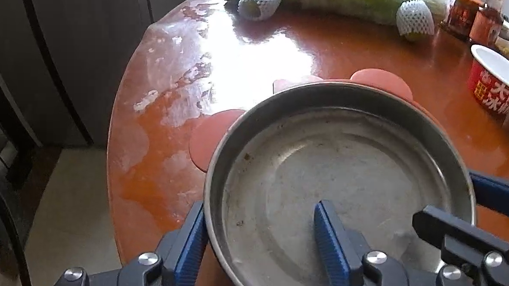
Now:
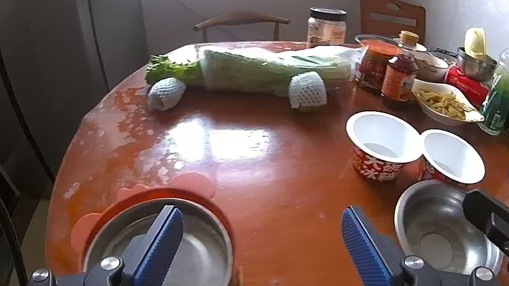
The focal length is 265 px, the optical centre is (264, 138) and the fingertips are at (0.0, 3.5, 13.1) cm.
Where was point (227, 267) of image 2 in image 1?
[448, 172]
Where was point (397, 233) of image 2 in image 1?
out of view
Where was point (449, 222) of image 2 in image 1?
out of view
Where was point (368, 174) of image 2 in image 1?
[490, 103]
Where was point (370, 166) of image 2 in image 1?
[495, 94]
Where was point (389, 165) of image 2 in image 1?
out of view
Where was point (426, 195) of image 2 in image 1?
out of view
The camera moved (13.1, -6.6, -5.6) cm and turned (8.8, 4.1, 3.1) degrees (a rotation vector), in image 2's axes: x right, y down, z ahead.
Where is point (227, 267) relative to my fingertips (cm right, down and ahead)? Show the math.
Match in image 1: (448, 172)
Lens distortion: too large to triangulate
Estimated depth ≈ 18.7 cm
Right of the camera ≈ -2.9 cm
Down from the camera ≈ 10.0 cm
From the fingertips = (right, down, depth) - fingertips = (-2.9, 10.0, 18.7) - (0.0, 3.5, 13.1) = (-2.9, 6.5, 5.6) cm
If I closed now, would that point be between the fingertips? no
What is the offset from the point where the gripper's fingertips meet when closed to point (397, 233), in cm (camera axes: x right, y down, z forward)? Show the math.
Match in image 1: out of view, so can't triangulate
Estimated depth ≈ 21.3 cm
Right of the camera ≈ 12.4 cm
Down from the camera ≈ 8.8 cm
From the fingertips = (right, down, depth) - fingertips = (12.4, 8.8, 21.3) - (0.0, 3.5, 13.1) = (12.4, 5.3, 8.2) cm
If I closed now, would that point be between the fingertips? no
